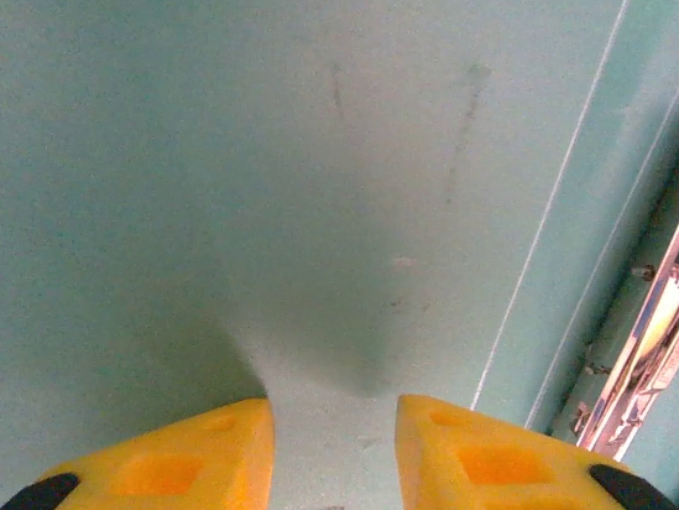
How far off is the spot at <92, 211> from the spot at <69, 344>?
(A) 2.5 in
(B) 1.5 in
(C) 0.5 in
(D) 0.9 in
(D) 0.9 in
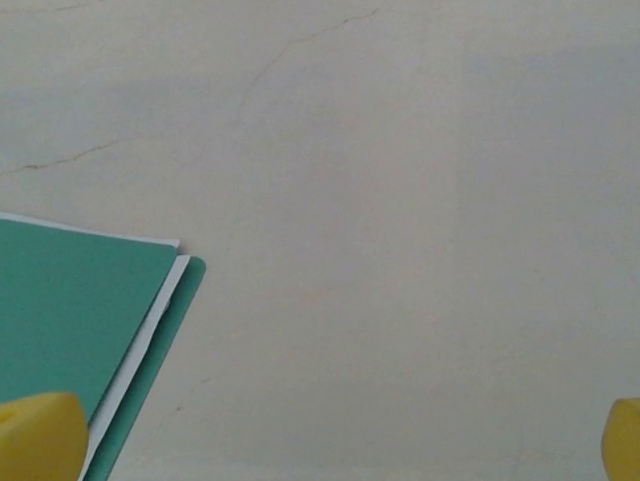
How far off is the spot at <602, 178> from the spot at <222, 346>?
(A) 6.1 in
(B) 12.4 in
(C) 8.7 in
(A) 6.1 in
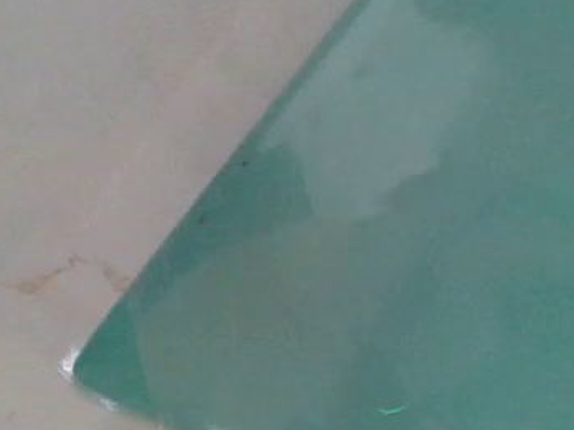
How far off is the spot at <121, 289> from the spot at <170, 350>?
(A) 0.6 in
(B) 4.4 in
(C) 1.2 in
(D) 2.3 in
(C) 1.2 in
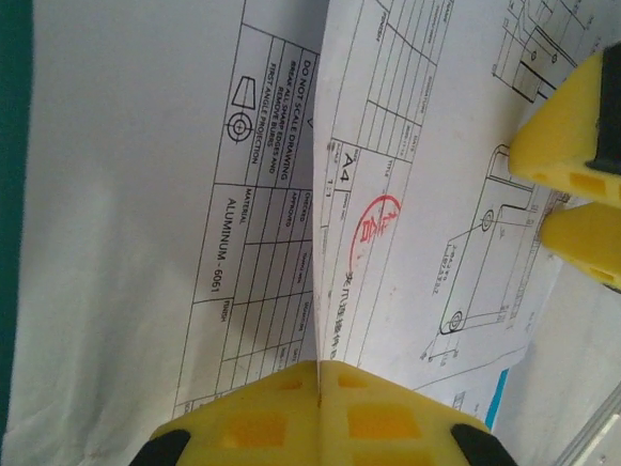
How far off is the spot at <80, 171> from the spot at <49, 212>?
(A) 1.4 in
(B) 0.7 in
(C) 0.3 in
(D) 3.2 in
(C) 0.3 in
